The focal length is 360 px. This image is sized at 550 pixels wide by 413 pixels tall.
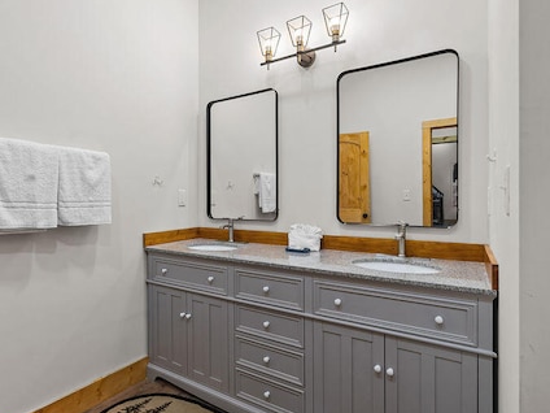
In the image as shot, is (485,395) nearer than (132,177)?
Yes

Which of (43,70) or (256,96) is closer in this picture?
(43,70)

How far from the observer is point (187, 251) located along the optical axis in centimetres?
219

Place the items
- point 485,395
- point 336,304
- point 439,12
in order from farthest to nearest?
1. point 439,12
2. point 336,304
3. point 485,395

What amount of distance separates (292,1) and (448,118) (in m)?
1.25

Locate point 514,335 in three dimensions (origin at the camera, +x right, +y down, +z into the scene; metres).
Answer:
(0.49, 0.27, 0.84)

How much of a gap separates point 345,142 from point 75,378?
2.05 metres

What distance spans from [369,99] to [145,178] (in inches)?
57.7

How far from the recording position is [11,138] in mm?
1566

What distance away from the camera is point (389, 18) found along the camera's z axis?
213 cm

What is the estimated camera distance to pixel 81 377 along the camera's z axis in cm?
191

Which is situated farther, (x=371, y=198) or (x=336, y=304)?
(x=371, y=198)

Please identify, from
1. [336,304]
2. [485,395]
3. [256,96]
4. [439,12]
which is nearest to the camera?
[485,395]

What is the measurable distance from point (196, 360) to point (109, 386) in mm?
545

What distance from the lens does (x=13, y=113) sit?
1.58 m

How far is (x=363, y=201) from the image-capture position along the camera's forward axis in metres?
2.20

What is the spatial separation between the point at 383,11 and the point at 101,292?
7.53 ft

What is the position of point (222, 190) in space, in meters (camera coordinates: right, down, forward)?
(-0.40, -0.12, 2.68)

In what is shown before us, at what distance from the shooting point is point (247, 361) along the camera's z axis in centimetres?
195

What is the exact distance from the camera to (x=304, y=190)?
2.38 metres

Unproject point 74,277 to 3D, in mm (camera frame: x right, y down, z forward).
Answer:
(-1108, 391, 1875)

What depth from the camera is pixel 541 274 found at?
2.31ft

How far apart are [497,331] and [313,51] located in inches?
67.6
